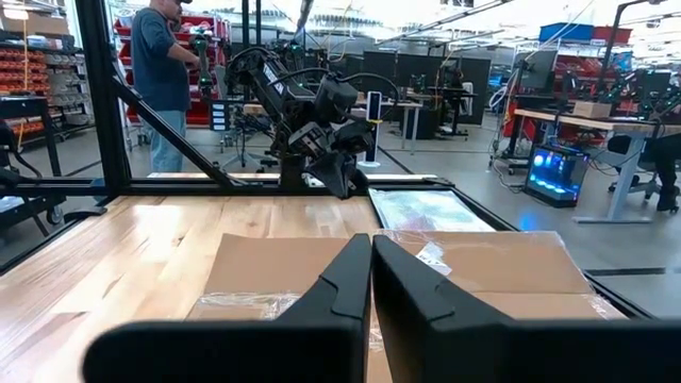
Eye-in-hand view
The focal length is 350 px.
> Please determine how far apart the spot at pixel 550,188 and the spot at pixel 394,200 are. (in m) Answer in a sentence.
The Euclidean distance from the spot at pixel 550,188 to the spot at pixel 394,200 measures 3.23 m.
> From this vantage point, how far off is the spot at pixel 649,200? (in m) Answer in a sentence.
The spot at pixel 649,200 appears at a camera distance of 3.49 m.
> What's the spatial distance between the spot at pixel 624,187 and the spot at pixel 649,200? (in m) Answer in a sentence.
The 3D distance between the spot at pixel 624,187 and the spot at pixel 649,200 comes to 0.98 m.
> I want to know how far the spot at pixel 248,355 is from the camera. (in m) Answer in a sentence.
The estimated depth of the spot at pixel 248,355 from the camera is 0.03 m.
